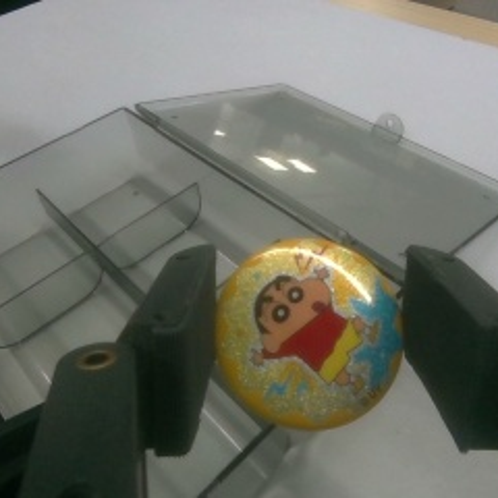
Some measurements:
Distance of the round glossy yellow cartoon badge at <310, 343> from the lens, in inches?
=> I'd estimate 3.4 in.
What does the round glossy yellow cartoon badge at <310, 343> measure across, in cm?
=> About 3.6 cm, judging by the image.
